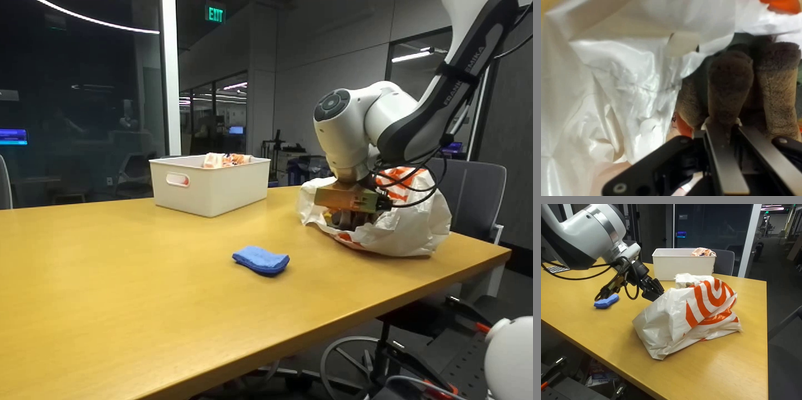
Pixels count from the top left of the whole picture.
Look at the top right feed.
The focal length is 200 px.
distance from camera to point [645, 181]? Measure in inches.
3.3in or so.
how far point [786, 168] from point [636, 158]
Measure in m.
It's about 0.133m.
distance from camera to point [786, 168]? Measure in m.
The camera is 0.086m from point [786, 168].
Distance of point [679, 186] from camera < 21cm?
yes
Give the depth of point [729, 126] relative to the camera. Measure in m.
Depth: 0.140m.
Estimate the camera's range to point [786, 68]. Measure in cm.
Somewhere near 13.4cm.
